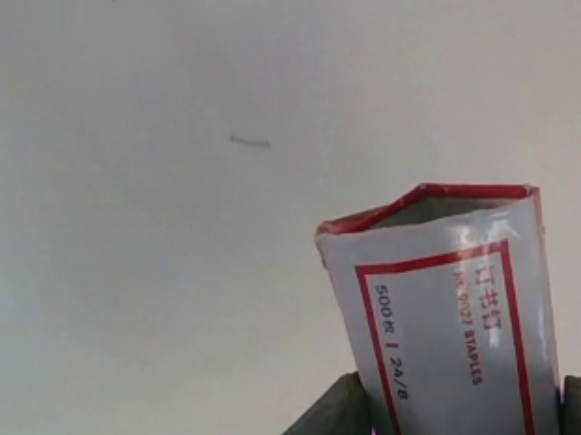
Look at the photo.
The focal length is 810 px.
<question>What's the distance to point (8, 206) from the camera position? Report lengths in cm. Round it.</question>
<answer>I'd say 27 cm.</answer>
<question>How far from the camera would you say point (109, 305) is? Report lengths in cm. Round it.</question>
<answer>That's 27 cm.</answer>
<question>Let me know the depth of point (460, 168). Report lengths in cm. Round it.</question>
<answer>I'd say 24 cm.</answer>
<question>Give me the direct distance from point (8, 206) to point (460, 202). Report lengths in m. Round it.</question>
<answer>Close to 0.18 m.</answer>
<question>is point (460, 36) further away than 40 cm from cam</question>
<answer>No.</answer>
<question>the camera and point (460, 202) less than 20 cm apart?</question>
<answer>Yes.</answer>
